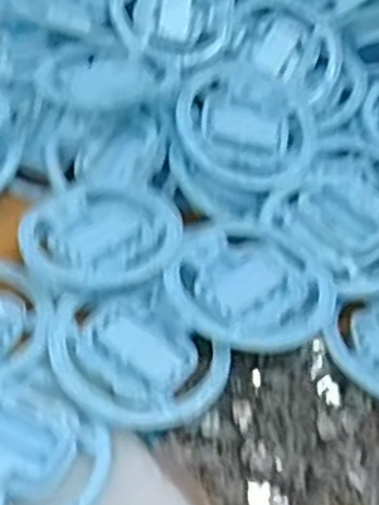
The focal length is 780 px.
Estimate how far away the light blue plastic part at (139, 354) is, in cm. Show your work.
Edge pixels: (48, 354), (231, 354)
Physical size ≈ 10.8 cm
Size in pixels = 231 - 48 = 183 px
Depth = focal length * physical size / size in pixels = 780 * 10.8 / 183 = 46.0 cm
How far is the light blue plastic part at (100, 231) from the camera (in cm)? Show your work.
Edge pixels: (18, 243), (183, 232)
Physical size ≈ 11.1 cm
Size in pixels = sqrt((183 - 18)^2 + (243 - 232)^2) = 165 px
Depth = focal length * physical size / size in pixels = 780 * 11.1 / 165 = 52.5 cm
